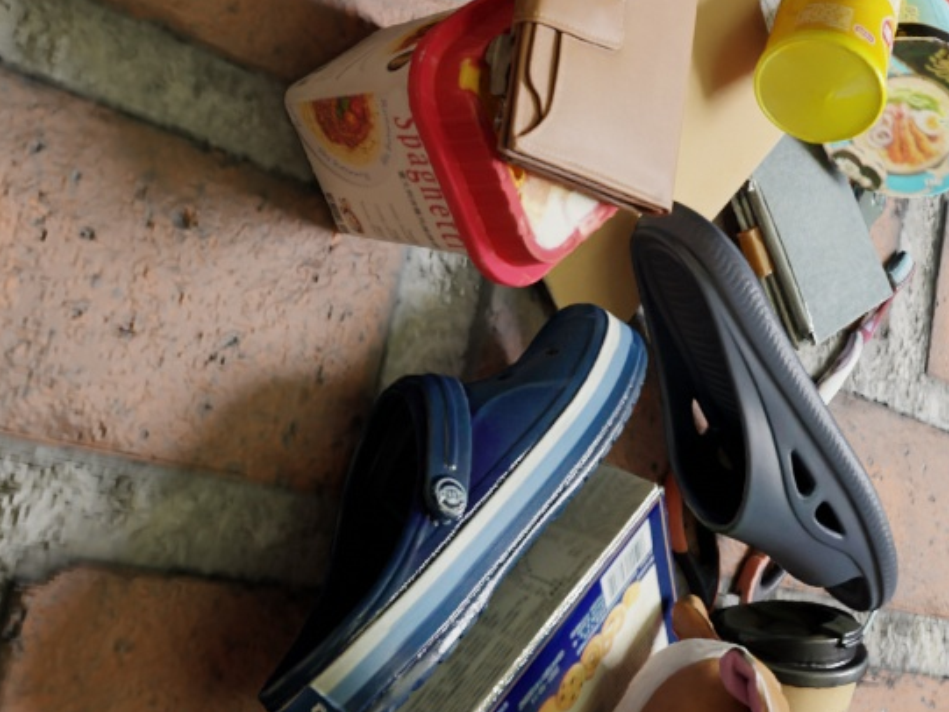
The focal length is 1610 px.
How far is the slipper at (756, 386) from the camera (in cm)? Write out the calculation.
Edge pixels: (642, 217), (865, 613)
Actual span across the view: about 24.3 cm
Apparent span = sqrt((865 - 642)^2 + (613 - 217)^2) = 454 px
Distance from the camera = focal length * actual span / apparent span = 1610 * 24.3 / 454 = 86.2 cm
